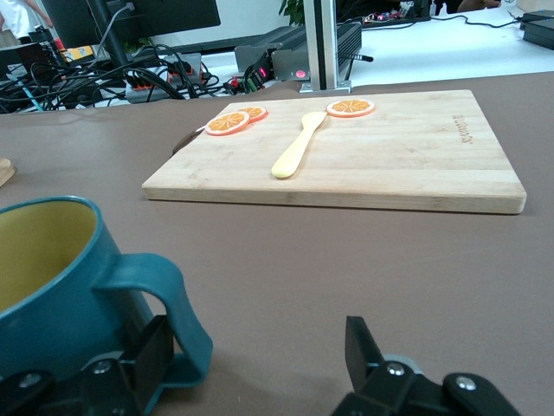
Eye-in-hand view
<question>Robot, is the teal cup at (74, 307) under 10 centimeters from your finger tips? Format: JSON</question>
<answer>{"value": true}</answer>
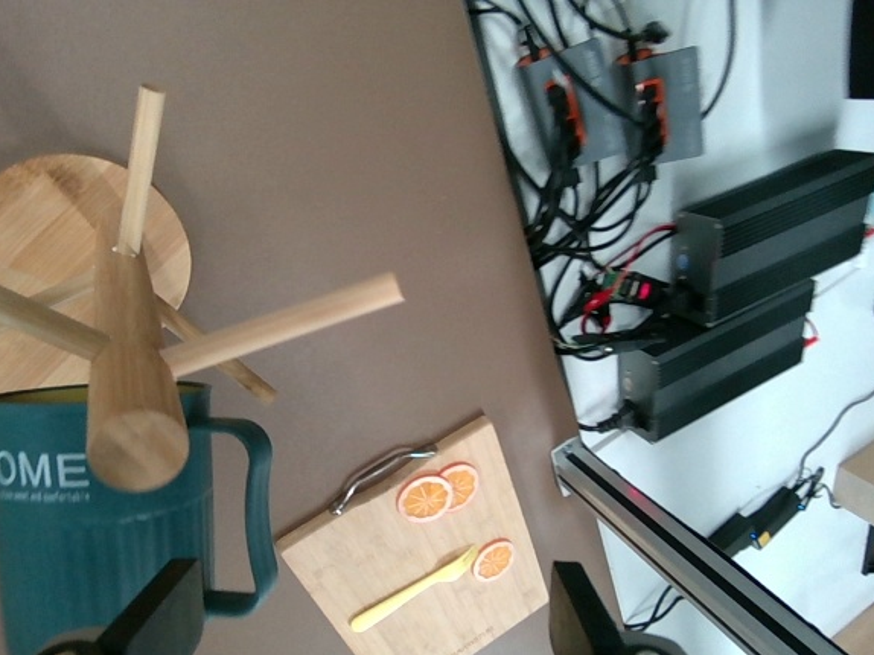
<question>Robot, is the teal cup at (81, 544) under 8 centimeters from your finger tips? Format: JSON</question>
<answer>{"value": false}</answer>
